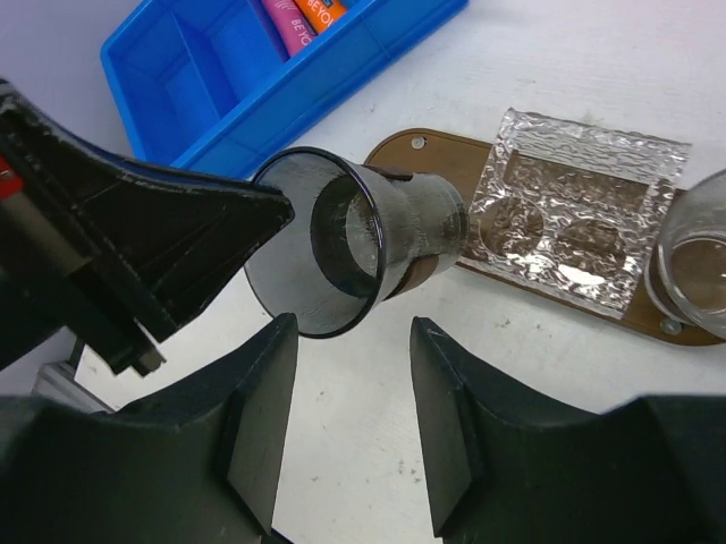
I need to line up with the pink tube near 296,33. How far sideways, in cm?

6.1 cm left.

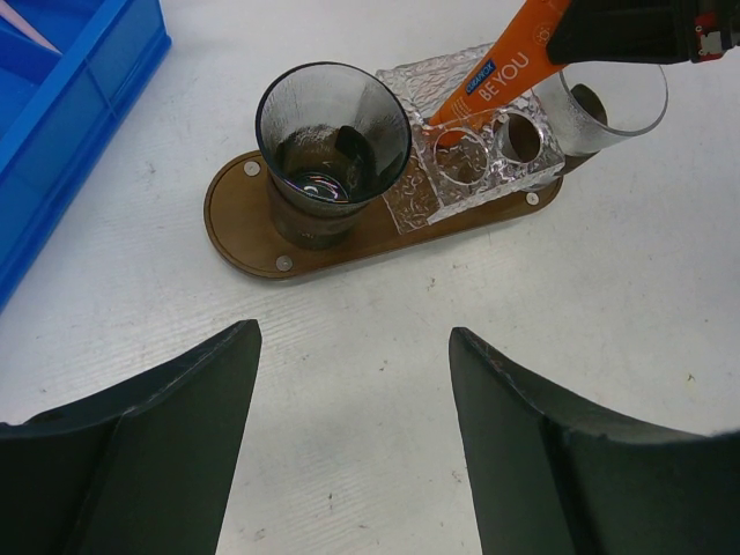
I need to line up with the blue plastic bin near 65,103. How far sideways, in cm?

18.4 cm left.

